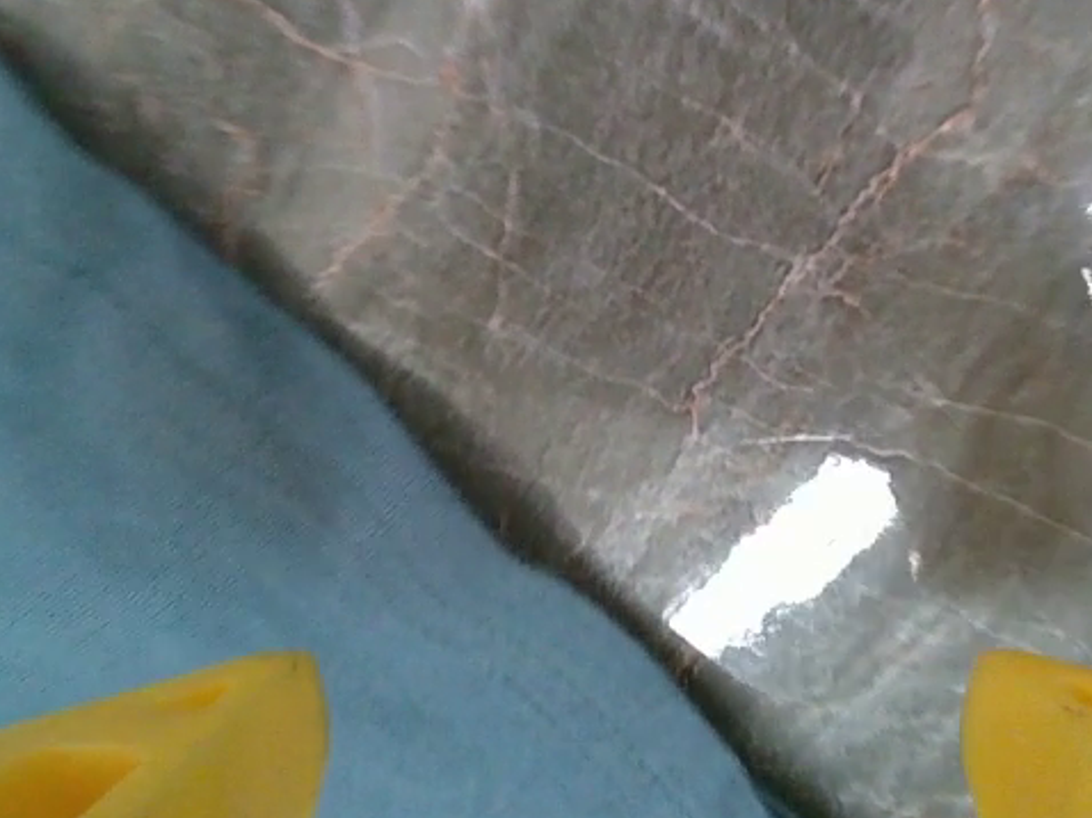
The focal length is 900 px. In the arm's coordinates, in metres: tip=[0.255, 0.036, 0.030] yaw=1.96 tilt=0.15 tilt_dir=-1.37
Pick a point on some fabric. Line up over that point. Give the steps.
Fabric: pixel (156, 487)
Going straight down, the gripper lands at: (662, 595)
Error right in the image ≈ -0.059 m
Error up in the image ≈ 0.014 m
Image right, in the arm's axes = (cos(yaw), sin(yaw)) = (cos(1.96), sin(1.96)) = (-0.379, 0.925)
Image up, in the arm's axes = (-sin(yaw), cos(yaw)) = (-0.925, -0.379)
Move = error right × image right + error up × image up = -0.059 × (-0.379, 0.925) + 0.014 × (-0.925, -0.379) = (0.009, -0.060) m
Target = tip + move = (0.255, 0.036) + (0.009, -0.060) = (0.264, -0.024) m
Length of the move = √(0.009² + (-0.060)²) = 0.061 m
Lined up to begin with (within 0.02 m)? 0.061 ≥ 0.02, so no
